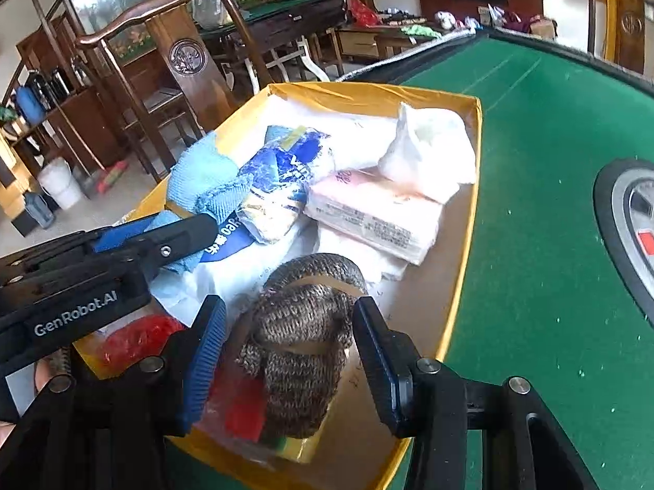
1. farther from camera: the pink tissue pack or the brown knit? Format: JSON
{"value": "pink tissue pack"}
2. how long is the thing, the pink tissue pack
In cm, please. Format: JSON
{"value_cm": 7.7}
